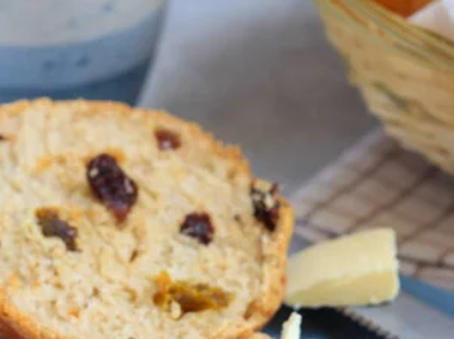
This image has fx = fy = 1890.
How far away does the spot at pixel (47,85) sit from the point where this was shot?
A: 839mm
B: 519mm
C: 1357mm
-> B: 519mm
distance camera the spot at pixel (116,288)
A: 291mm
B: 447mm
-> B: 447mm
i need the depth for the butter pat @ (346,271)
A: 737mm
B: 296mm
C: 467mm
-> C: 467mm
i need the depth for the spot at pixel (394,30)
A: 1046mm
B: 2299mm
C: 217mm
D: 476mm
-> D: 476mm
